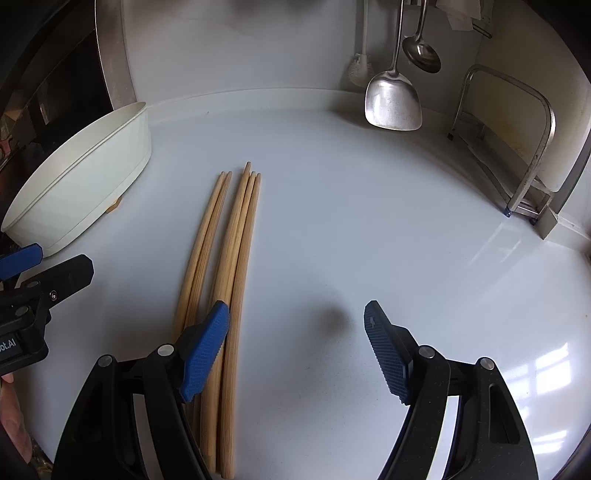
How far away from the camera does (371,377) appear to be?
10.8cm

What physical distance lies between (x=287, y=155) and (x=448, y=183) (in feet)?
0.647

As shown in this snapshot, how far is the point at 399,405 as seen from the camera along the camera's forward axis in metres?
0.096

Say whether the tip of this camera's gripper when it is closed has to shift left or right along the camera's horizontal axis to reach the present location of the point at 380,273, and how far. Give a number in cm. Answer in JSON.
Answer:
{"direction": "right", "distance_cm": 5.7}

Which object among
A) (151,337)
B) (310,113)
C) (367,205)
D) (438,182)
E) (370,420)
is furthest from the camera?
(310,113)

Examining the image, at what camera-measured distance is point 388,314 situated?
13.1 cm

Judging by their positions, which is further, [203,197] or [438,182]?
[438,182]

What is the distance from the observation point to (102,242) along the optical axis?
16.7 cm

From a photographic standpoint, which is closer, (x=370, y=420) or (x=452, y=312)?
(x=370, y=420)

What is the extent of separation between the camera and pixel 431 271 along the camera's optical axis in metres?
0.149

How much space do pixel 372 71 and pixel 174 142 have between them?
1.119ft

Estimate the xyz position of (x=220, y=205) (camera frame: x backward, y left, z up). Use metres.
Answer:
(-0.186, 0.065, 0.040)

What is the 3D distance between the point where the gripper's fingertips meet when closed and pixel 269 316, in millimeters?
17

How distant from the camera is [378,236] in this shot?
169 mm

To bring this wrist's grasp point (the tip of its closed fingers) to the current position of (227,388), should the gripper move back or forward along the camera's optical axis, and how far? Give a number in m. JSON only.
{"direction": "back", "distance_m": 0.028}

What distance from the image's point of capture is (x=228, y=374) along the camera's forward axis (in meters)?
0.106

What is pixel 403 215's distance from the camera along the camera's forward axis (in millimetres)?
184

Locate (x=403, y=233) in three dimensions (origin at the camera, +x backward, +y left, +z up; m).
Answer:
(-0.171, -0.088, 0.015)

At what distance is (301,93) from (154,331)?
406 millimetres

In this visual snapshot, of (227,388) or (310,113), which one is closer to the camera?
(227,388)

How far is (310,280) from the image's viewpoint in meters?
0.146

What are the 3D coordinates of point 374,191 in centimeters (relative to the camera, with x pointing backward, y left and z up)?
(-20.3, -7.5, 5.7)

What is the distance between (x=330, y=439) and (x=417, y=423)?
0.071 metres

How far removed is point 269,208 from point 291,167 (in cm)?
6.5

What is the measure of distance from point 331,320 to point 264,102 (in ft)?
1.295

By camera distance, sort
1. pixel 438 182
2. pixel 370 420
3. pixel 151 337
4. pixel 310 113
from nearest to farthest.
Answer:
pixel 370 420 → pixel 151 337 → pixel 438 182 → pixel 310 113

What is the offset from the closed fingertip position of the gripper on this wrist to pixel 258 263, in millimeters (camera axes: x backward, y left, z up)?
(-25, 27, 29)
